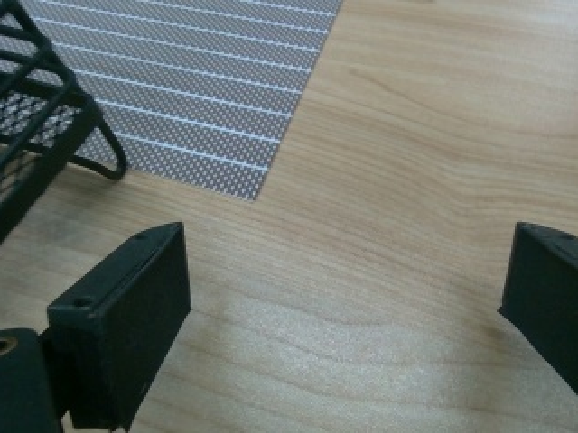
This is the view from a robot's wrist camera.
Prompt: Find the distance between the spot at pixel [51, 150] and the camera. [mm]
Response: 99 mm

Prompt: Estimate the distance from the camera to the spot at pixel [358, 31]. [mm]
Response: 167 mm

Prompt: Estimate the camera's range to the spot at pixel [401, 260]. [mm]
Response: 115 mm

Prompt: What's the depth to the spot at pixel [456, 49]? [mm]
Response: 159 mm

Prompt: The spot at pixel [353, 183] is how far from the camera? [mm]
Response: 130 mm

Prompt: So how far away from us is the spot at pixel [266, 29] in this picture? [mm]
Response: 171 mm

